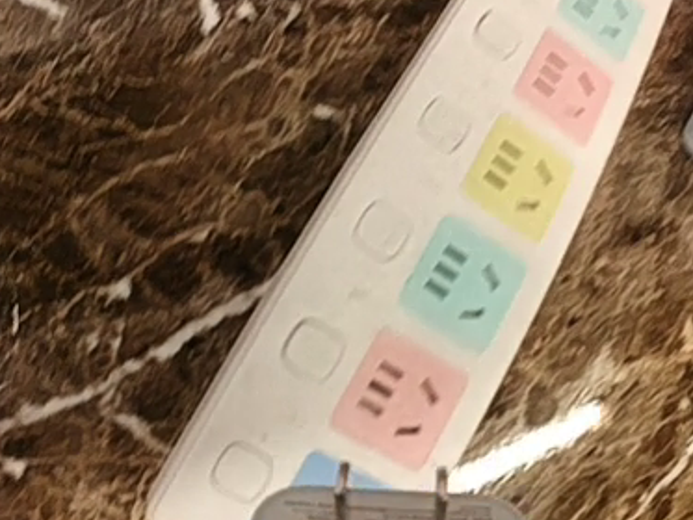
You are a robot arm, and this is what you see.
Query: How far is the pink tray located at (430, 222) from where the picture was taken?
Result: The camera can't see the pink tray from here.
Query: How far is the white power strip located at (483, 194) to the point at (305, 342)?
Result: It comes to 0.075 meters.
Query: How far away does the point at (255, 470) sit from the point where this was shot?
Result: Depth: 0.177 meters.
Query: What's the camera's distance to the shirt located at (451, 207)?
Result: I can't see the shirt here.
